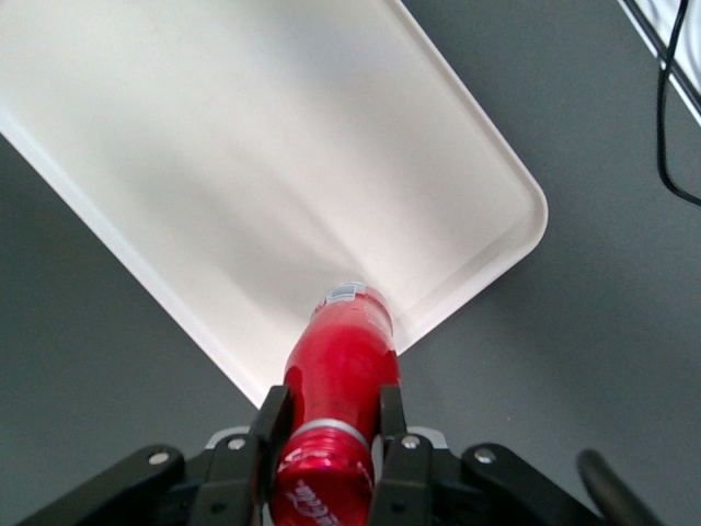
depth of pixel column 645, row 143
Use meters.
0.285 m.
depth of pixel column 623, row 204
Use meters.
0.293 m.
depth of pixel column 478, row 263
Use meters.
0.299 m.
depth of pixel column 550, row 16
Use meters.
0.274 m.
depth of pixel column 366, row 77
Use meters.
0.281 m.
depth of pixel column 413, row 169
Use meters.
0.289 m.
